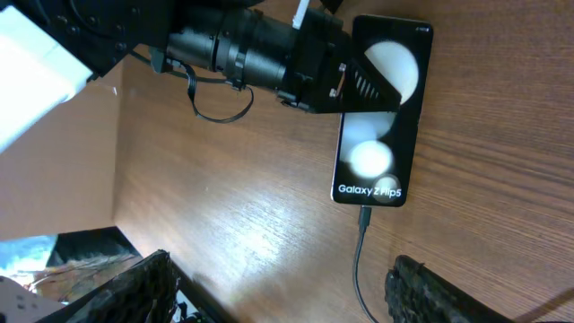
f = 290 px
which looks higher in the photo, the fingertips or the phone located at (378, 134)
the phone located at (378, 134)
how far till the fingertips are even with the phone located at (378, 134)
around 18 cm
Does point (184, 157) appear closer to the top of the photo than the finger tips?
yes
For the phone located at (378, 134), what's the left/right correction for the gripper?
8 cm right
